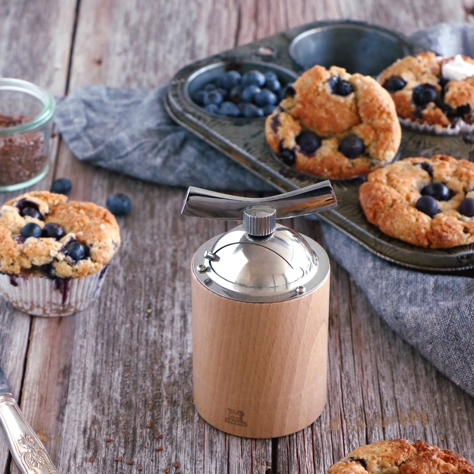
- What depth does the camera see the crumpled gray cloth located at (143, 140) at?
- 634 mm
- The spice grinder located at (259, 314): how long?
- 107 mm
- What's the actual width across the blueberry muffin located at (334, 124)?
- 79 mm
- What width must the gripper clear to close on the spice grinder located at (259, 314)?
- 60 mm
